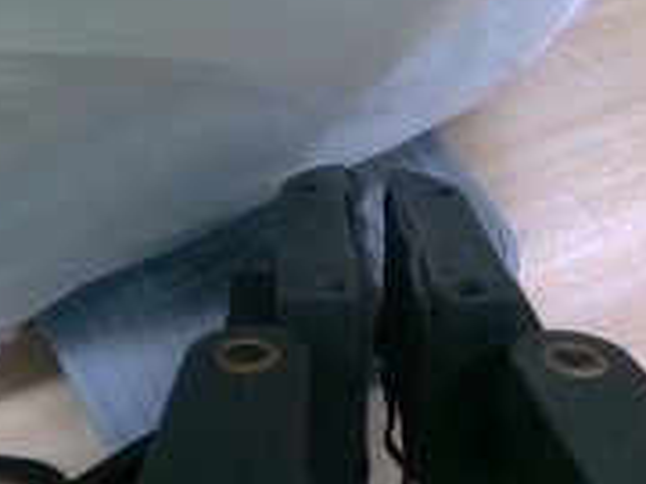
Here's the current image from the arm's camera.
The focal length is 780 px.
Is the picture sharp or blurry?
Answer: The picture is rather soft and blurry, with little fine detail.
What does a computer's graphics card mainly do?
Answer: Renders images for the display
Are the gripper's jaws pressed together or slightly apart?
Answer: The jaws are slightly apart, with a narrow gap between them.
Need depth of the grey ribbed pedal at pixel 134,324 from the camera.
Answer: 10.8cm
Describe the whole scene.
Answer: Two black gripper jaws reach in from the bottom of the view over a grey, ribbed, flat piece. A large, pale, smooth rounded object covers the upper left, and a light wood-look surface lies underneath.
